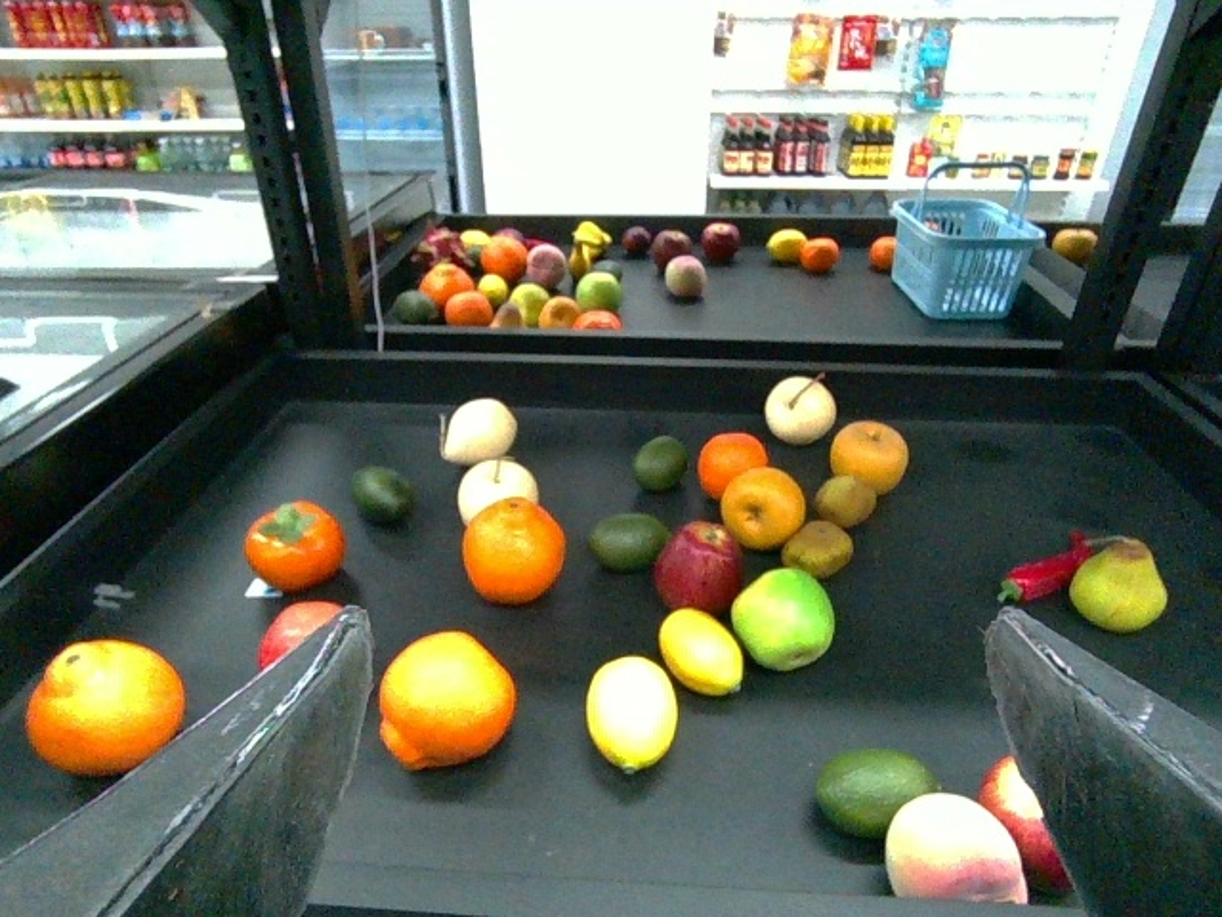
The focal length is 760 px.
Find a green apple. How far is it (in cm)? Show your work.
Pixel: (785, 618)
Edge pixels: (755, 579), (815, 660)
Apparent size = √((815 − 755)² + (660 − 579)²) = 101 px
Real size ≈ 8.2 cm
Depth = focal length × real size / apparent size = 760 × 8.2 / 101 = 61.7 cm
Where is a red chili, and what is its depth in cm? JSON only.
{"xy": [1047, 570], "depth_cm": 72.5}
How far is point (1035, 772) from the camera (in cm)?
9.0
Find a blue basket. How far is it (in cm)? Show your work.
Pixel: (963, 247)
Edge pixels: (896, 241), (1043, 241)
Apparent size = 1043 − 896 = 147 px
Real size ≈ 27.8 cm
Depth = focal length × real size / apparent size = 760 × 27.8 / 147 = 143.7 cm
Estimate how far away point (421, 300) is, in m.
1.318
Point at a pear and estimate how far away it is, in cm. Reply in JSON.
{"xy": [1117, 585], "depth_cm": 66.6}
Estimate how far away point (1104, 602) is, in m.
0.672
